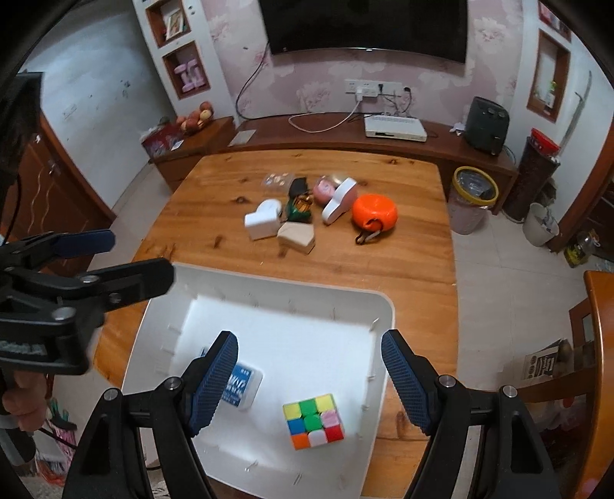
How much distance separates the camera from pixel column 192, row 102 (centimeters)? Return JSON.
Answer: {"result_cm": 112.3}
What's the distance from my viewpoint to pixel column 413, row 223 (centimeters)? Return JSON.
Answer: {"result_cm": 38.6}
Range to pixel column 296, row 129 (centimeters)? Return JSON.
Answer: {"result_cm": 116.2}
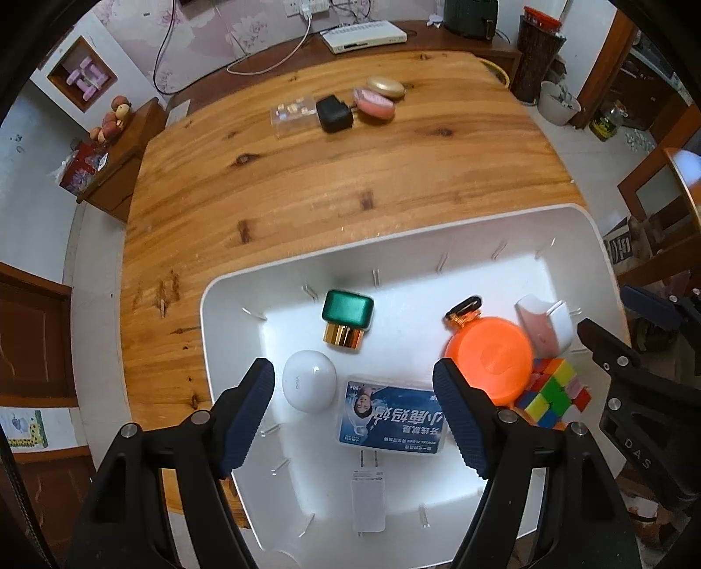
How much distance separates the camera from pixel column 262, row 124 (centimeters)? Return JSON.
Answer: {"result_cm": 31.1}
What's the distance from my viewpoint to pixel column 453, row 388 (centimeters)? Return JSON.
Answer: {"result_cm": 9.2}
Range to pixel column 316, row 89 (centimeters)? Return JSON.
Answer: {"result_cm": 31.7}
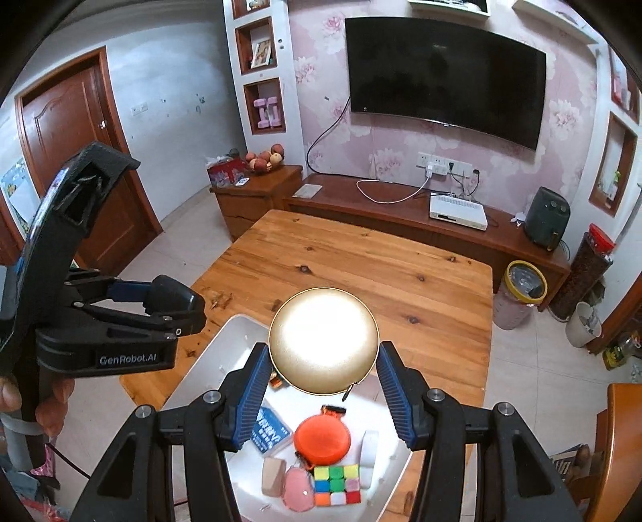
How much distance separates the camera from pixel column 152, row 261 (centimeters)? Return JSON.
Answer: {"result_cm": 171.5}
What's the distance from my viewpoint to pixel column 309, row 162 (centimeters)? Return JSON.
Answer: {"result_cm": 157.4}
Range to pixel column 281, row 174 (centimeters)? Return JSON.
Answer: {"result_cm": 138.4}
